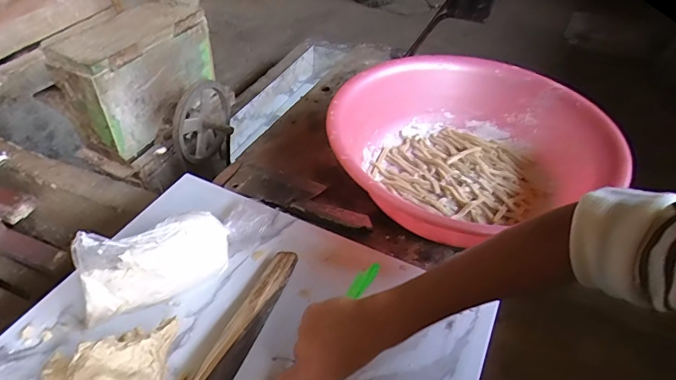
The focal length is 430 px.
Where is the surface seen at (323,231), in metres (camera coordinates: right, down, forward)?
(-0.020, 0.058, 0.605)

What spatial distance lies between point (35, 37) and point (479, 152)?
158.0cm

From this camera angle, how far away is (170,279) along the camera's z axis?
49.7 cm

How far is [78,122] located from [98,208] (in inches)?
7.62

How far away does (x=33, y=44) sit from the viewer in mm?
1495

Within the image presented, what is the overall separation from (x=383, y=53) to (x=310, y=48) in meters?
1.525

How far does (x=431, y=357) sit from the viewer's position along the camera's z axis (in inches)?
18.73

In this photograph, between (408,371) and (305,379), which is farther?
(408,371)

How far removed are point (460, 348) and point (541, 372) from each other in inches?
33.01

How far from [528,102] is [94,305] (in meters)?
0.711

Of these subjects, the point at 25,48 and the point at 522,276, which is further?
the point at 25,48

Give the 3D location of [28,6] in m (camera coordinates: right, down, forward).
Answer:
(-1.064, -0.632, 1.458)

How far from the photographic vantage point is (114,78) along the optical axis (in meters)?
0.855

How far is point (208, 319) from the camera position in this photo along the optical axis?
0.507 m

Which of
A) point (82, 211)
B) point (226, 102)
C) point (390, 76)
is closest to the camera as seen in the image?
point (390, 76)

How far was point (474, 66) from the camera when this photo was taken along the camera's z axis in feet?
2.507

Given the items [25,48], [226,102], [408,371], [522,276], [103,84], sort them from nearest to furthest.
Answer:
1. [522,276]
2. [408,371]
3. [103,84]
4. [226,102]
5. [25,48]

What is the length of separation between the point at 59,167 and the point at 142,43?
369 millimetres

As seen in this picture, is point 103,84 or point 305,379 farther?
point 103,84

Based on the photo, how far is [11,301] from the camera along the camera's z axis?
0.933 meters

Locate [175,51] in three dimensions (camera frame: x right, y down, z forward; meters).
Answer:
(-0.375, -0.319, 0.984)

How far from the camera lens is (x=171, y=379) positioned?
0.456m

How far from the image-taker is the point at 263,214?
1.966 ft
